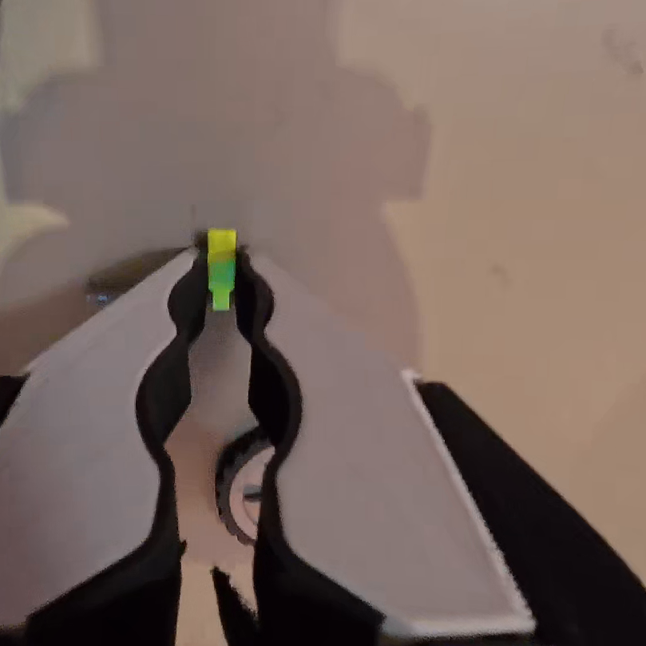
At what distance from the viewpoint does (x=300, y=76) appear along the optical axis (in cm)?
13.9

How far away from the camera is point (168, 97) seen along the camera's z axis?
5.29 inches

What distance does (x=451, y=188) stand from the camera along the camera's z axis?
0.16 metres

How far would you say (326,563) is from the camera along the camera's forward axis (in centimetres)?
7.0

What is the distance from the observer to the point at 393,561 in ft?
0.23

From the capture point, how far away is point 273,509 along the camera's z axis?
7.5 centimetres

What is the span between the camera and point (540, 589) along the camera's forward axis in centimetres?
7.1

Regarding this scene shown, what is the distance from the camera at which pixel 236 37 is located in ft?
0.43
